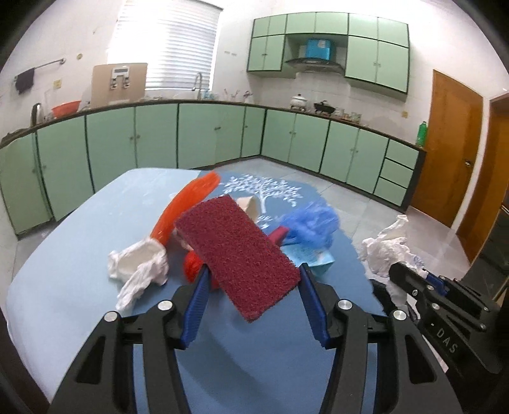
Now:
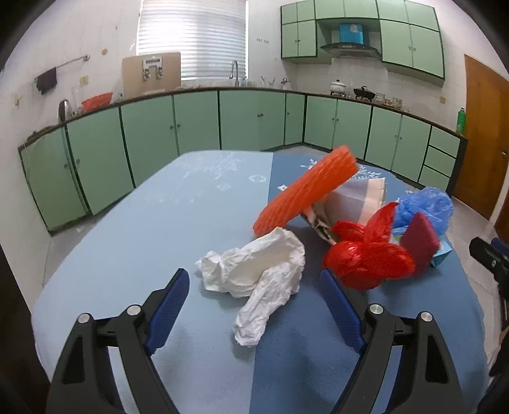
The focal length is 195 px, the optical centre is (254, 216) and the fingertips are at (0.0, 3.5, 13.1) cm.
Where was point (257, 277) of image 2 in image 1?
[135, 269]
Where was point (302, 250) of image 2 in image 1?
[162, 253]
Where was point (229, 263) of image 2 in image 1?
[118, 259]
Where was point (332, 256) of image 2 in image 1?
[185, 259]
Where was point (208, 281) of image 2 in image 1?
[111, 272]
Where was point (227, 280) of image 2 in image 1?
[117, 270]
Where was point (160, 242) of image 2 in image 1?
[92, 244]
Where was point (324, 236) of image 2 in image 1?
[183, 244]
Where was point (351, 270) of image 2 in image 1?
[194, 269]
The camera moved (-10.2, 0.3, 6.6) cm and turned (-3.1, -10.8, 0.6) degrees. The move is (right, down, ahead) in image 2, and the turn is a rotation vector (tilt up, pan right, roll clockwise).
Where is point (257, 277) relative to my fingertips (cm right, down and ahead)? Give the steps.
Same point in image 1: (135, 269)
Lens distortion: too large to triangulate
Depth by eye ~ 14.7 cm
Right of the camera = (x - centre x) * depth / focal length = (257 - 254) * 14.7 / 195 = 0.2 cm
Down from the camera = (y - centre y) * depth / focal length = (277 - 216) * 14.7 / 195 = 4.6 cm
From the fingertips = (right, down, depth) - fingertips = (0.2, 4.6, 14.7) - (0.0, 3.5, 13.1) = (0.2, 1.1, 1.6) cm
Between the fingers? maybe
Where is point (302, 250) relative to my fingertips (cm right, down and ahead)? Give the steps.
Same point in image 1: (162, 253)
Lens distortion: too large to triangulate
Depth by eye ~ 15.0 cm
Right of the camera = (x - centre x) * depth / focal length = (302 - 254) * 15.0 / 195 = 3.7 cm
Down from the camera = (y - centre y) * depth / focal length = (250 - 216) * 15.0 / 195 = 2.6 cm
From the fingertips = (right, down, depth) - fingertips = (3.7, 2.6, 15.0) - (0.0, 3.5, 13.1) = (3.7, -0.9, 1.9) cm
Between the fingers? no
